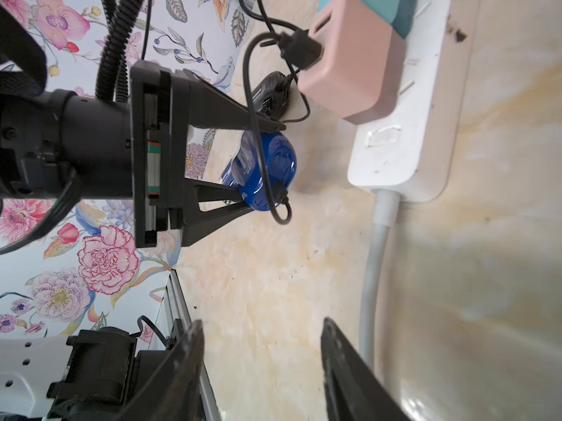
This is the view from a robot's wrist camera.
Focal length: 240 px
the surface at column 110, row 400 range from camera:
10.5 in
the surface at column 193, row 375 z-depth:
3.2 in
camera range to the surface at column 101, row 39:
19.5 in
